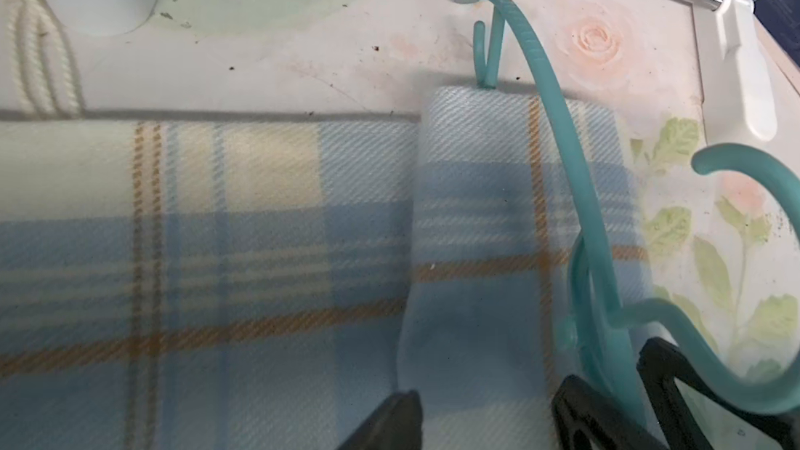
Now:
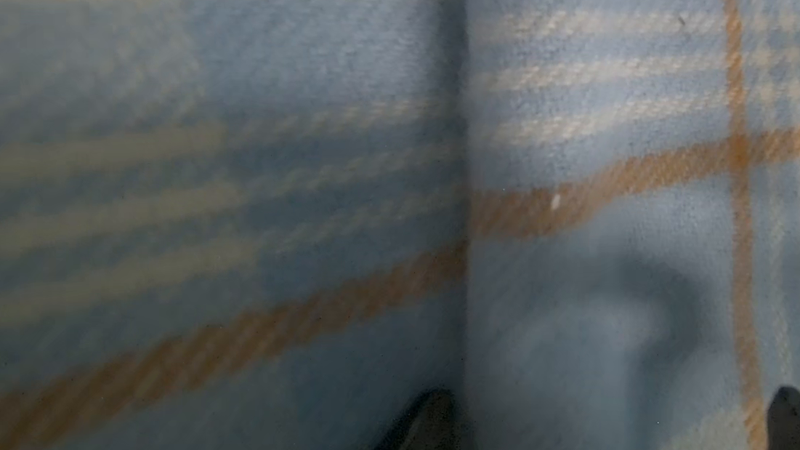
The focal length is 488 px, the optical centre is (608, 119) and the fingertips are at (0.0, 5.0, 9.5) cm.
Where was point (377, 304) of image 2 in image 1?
[371, 313]
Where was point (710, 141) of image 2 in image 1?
[526, 254]
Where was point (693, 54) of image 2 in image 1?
[514, 215]
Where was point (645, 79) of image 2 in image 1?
[486, 226]
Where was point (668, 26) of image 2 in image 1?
[500, 203]
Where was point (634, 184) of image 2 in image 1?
[482, 271]
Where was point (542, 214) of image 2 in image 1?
[428, 272]
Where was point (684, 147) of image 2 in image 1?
[510, 256]
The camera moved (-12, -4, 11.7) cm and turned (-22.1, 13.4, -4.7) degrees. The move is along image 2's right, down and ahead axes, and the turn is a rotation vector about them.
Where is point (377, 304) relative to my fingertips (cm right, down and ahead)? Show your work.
Same point in image 1: (371, 313)
Lens distortion: small, but non-square pixels can throw off triangulation
Depth: about 8.1 cm
Right of the camera: about -3.8 cm
Down from the camera: about 2.9 cm
From the fingertips = (right, down, depth) - fingertips = (-3.8, 2.9, 8.1) - (0.0, 5.0, 9.5) = (-3.8, -2.1, -1.4) cm
Between the fingers? no
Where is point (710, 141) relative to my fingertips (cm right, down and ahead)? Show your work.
Same point in image 1: (526, 254)
Lens distortion: small
Corrected for the turn = (526, 254) rotated by (22.1, -13.4, 4.7) degrees = (401, 52)
Shift in x = 401 - 710 = -309 px
Pixels from centre = 401 - 608 = -207 px
Depth = (focal length * move right - pixels from centre * move ahead) / shift = (488 * (-12) - (-207) * 11.7) / (-309) = (-5856 - (-2421.9)) / (-309) = -3434.1 / (-309) = 11.1 cm
Right of the camera = (x - centre x) * depth / focal length = (710 - 608) * 11.1 / 488 = 2.3 cm
Down from the camera = (y - centre y) * depth / focal length = (141 - 119) * 11.1 / 488 = 0.5 cm
From the fingertips = (right, down, depth) - fingertips = (2.3, 0.5, 11.1) - (0.0, 5.0, 9.5) = (2.3, -4.5, 1.6) cm
Between the fingers? no
